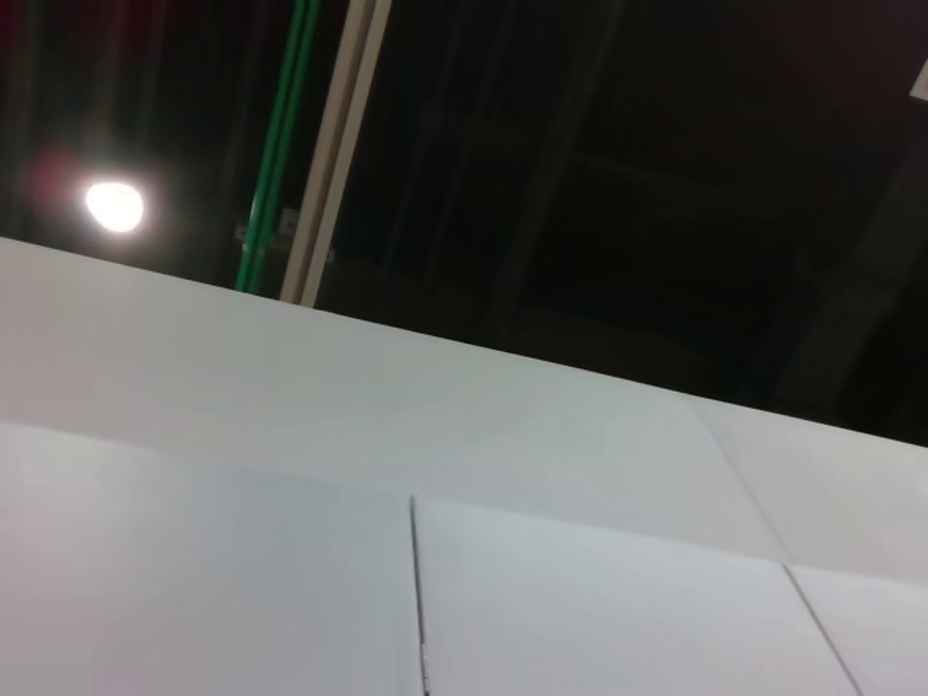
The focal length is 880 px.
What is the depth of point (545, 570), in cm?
77.4
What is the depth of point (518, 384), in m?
1.11
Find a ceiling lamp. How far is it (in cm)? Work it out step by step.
Position in the image: (115, 203)
Edges: (86, 207), (144, 207)
Size in pixels = 144 - 86 = 58 px
Actual size ≈ 14.3 cm
Distance = focal length * actual size / size in pixels = 880 * 14.3 / 58 = 217.0 cm
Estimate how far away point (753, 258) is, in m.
2.56
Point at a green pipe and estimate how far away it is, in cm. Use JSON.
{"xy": [283, 145], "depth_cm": 222.5}
